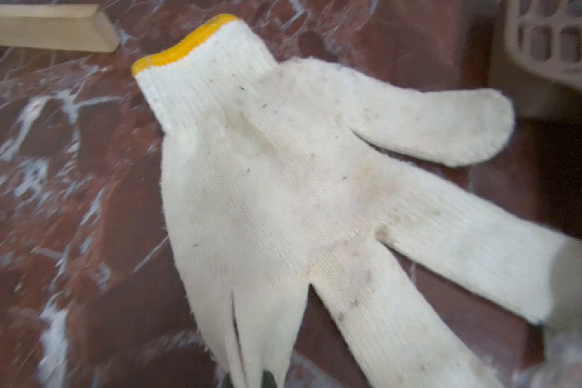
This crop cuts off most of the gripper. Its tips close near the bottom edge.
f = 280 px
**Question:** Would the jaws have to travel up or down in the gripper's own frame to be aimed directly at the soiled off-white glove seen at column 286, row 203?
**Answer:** up

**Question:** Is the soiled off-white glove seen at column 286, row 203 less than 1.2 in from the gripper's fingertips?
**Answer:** no

